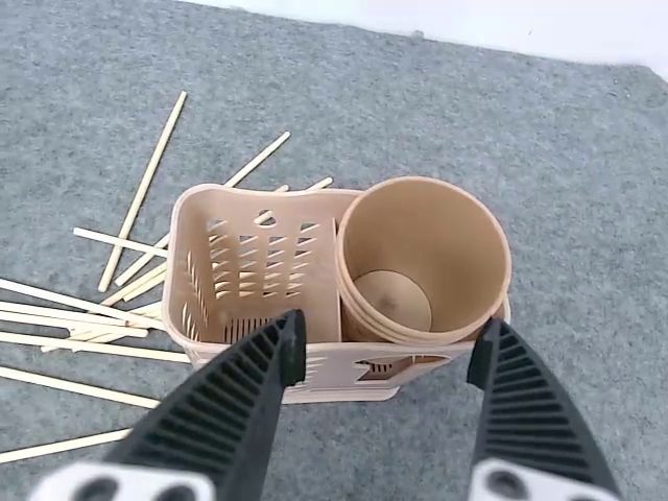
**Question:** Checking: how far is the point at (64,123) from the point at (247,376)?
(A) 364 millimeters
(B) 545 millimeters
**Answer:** A

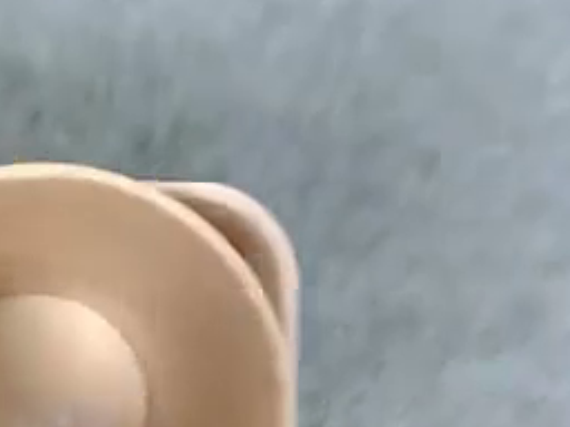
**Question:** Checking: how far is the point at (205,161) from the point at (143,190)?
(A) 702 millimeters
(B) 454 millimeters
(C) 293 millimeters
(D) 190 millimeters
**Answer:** D

